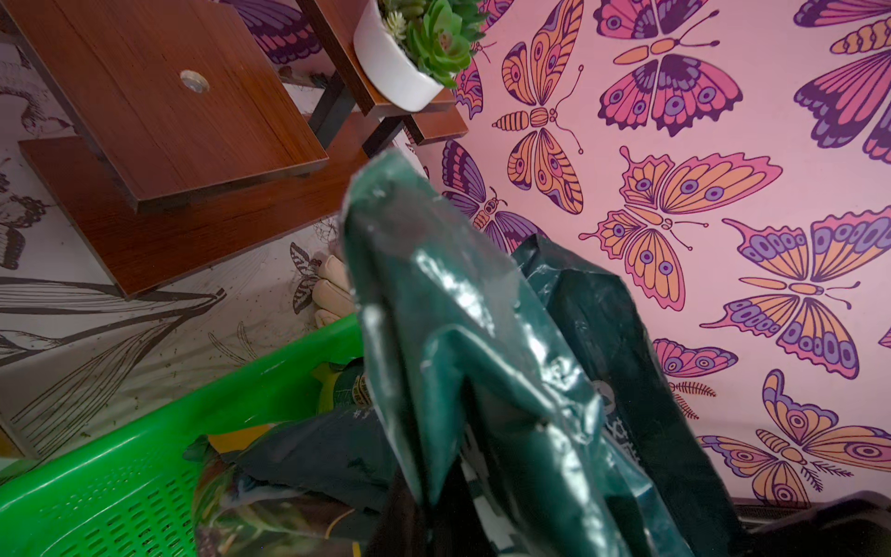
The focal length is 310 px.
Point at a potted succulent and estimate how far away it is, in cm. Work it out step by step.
Pixel: (413, 39)
Edge pixels: (357, 55), (472, 55)
Size in the image = 472 - 357 = 115 px
Real size ~ 8.7 cm
Distance from the camera = focal length * real size / size in the image = 310 * 8.7 / 115 = 23.5 cm
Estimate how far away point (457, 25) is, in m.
0.224
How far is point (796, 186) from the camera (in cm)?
41.3
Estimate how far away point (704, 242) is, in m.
0.486
